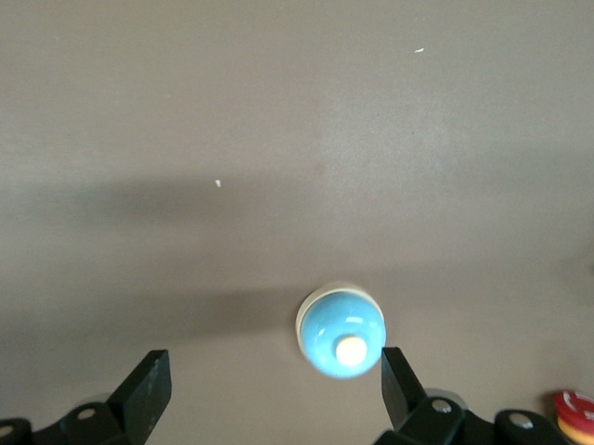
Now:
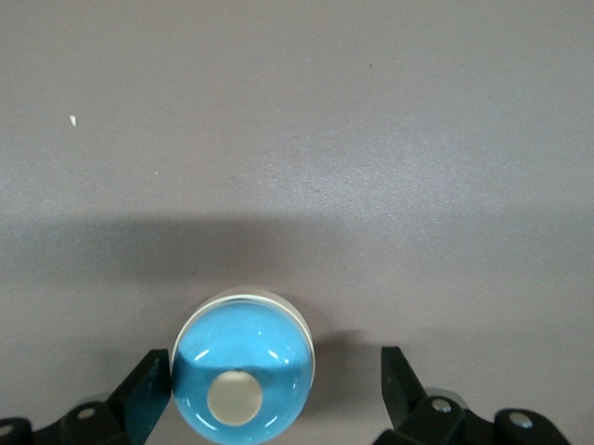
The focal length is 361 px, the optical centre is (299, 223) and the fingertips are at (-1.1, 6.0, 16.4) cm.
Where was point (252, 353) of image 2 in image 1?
[355, 325]
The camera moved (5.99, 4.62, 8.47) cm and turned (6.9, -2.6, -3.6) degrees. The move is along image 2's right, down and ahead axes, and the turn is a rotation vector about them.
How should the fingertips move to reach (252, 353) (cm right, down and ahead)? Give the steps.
Same point in image 1: (355, 325)
Lens distortion: small
Without the rotation = (355, 325) rotated by (-6.9, 2.6, 3.6) degrees = (366, 379)
Parallax in x = 366 − 252 = 114 px
Pixels from centre = 366 − 299 = 67 px
Depth = (focal length × move right − pixels from centre × move ahead) / parallax = (361 × 5.99 − 67 × 8.47) / 114 = (2162.39 − 567.49) / 114 = 1594.9 / 114 = 14.0 cm
Right of the camera = (x − centre x) × depth / focal length = (252 − 299) × 14.0 / 361 = -1.8 cm
Down from the camera = (y − centre y) × depth / focal length = (353 − 223) × 14.0 / 361 = 5.0 cm
From the fingertips = (right, down, depth) − fingertips = (-1.8, 5.0, 14.0) − (-1.1, 6.0, 16.4) = (-0.7, -1.0, -2.4) cm
Is that point where the fingertips would close? maybe
